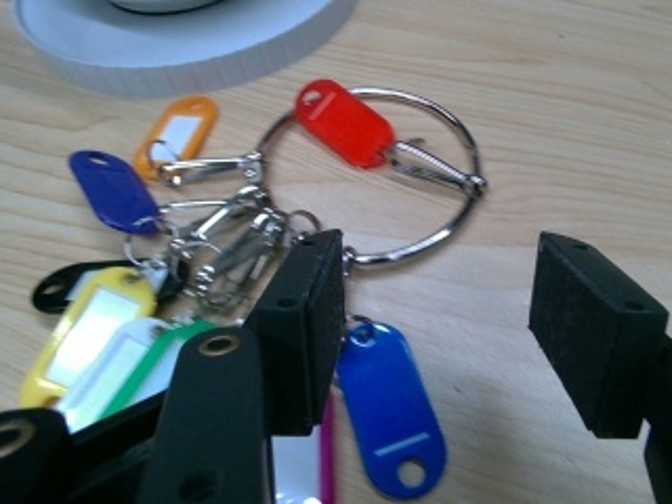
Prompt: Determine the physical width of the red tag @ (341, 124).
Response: 22 mm

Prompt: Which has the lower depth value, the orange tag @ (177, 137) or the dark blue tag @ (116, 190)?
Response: the dark blue tag

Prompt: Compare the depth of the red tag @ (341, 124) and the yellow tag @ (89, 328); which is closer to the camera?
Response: the yellow tag

